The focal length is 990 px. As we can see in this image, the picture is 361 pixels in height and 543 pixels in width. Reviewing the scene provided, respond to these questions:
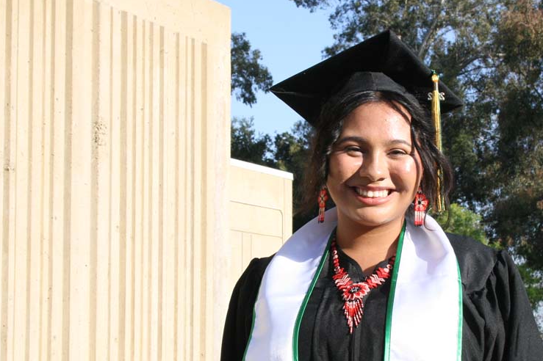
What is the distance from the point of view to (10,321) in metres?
5.72

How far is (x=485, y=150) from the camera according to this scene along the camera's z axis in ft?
103

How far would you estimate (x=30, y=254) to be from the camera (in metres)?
5.89

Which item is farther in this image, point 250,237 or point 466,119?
point 466,119

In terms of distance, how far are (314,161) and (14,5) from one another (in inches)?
149

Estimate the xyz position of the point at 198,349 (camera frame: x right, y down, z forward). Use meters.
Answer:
(-0.53, 1.23, 7.21)

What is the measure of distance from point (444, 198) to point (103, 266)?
4.13 meters

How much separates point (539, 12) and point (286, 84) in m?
28.2

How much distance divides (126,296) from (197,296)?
0.79 m

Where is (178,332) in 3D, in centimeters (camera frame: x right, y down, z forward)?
(-66, 108, 706)

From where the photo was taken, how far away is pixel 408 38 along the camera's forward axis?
107 feet

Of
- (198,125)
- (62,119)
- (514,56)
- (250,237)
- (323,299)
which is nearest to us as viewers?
(323,299)

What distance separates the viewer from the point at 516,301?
2.32m

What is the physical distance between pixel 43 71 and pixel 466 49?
90.3 feet

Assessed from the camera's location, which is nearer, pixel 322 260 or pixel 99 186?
pixel 322 260

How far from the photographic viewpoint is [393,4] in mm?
32574

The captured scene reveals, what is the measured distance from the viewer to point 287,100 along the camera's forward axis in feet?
9.37

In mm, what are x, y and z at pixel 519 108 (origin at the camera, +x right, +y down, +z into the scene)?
(7426, -2154, 29543)

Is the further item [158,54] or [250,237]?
[250,237]

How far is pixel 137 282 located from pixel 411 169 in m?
4.48

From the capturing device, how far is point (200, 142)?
24.3 feet

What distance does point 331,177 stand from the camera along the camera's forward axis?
2.51 metres

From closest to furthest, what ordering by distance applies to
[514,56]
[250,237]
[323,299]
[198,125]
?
[323,299] < [198,125] < [250,237] < [514,56]
